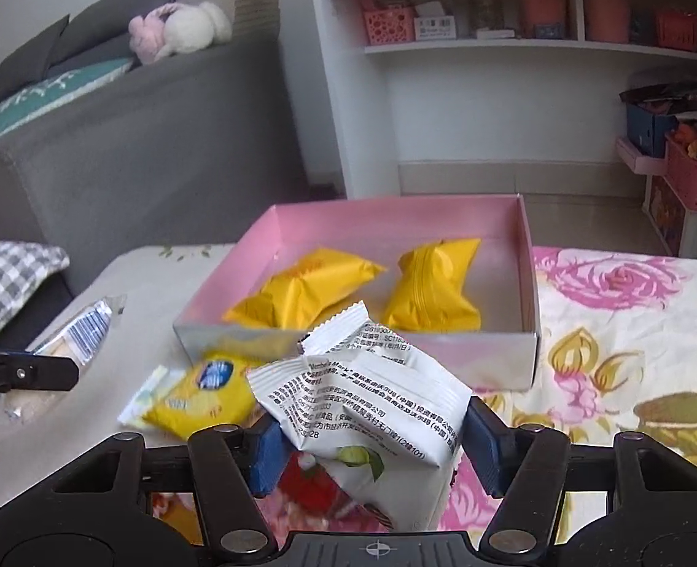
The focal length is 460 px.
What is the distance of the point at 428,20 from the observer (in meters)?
0.899

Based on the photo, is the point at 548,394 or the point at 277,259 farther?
the point at 277,259

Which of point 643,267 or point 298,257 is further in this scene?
point 298,257

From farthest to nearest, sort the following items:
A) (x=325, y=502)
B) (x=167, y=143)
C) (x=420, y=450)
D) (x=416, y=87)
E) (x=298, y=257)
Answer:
(x=416, y=87) → (x=167, y=143) → (x=298, y=257) → (x=325, y=502) → (x=420, y=450)

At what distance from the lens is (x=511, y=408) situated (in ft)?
0.842

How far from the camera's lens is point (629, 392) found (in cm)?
24.4

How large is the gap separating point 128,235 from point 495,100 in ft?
3.047

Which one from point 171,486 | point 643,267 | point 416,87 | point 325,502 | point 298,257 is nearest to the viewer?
point 171,486

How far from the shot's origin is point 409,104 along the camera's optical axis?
1159 mm

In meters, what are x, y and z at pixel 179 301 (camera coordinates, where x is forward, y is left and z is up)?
(0.427, 0.165, -0.017)

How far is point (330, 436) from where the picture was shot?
118 mm

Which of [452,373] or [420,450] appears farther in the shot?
[452,373]

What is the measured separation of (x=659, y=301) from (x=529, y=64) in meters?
0.915

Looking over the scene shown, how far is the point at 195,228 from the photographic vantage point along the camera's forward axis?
0.837 metres

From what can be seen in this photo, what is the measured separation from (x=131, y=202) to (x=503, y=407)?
644mm

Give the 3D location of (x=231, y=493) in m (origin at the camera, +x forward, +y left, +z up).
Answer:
(0.070, 0.020, -0.035)

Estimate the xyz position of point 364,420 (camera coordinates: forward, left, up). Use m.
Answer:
(0.115, -0.004, -0.035)

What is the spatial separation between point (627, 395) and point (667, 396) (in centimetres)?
2.9

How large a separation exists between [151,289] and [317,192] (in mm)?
889

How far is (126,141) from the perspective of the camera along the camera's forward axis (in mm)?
645

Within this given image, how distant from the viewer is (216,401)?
0.845ft

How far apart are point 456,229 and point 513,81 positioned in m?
0.832

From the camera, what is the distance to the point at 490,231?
1.357 feet
